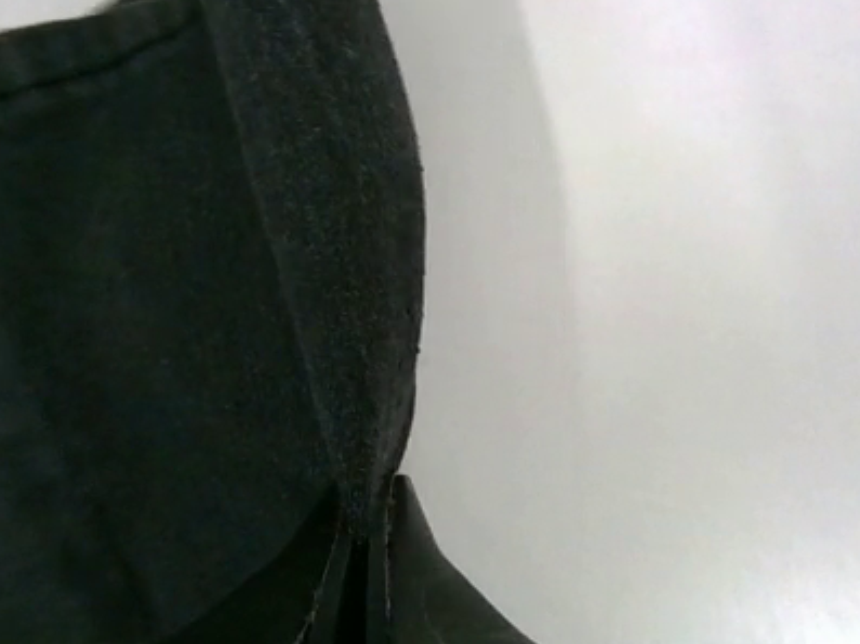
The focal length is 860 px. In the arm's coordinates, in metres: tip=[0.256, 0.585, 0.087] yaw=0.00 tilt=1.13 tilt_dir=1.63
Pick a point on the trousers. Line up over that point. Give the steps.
Trousers: pixel (94, 291)
Where the gripper would land: (407, 522)
Error right in the image ≈ -0.082 m
Error up in the image ≈ 0.060 m
Image right, in the arm's axes = (cos(yaw), sin(yaw)) = (cos(0.00), sin(0.00)) = (1.000, 0.000)
Image up, in the arm's axes = (-sin(yaw), cos(yaw)) = (0.000, 1.000)
Move = error right × image right + error up × image up = -0.082 × (1.000, 0.000) + 0.060 × (0.000, 1.000) = (-0.082, 0.060) m
Target = tip + move = (0.256, 0.585) + (-0.082, 0.060) = (0.174, 0.645) m
Length of the move = √((-0.082)² + 0.060²) = 0.102 m
Already lined up (within 0.02 m)? 0.102 ≥ 0.02, so no
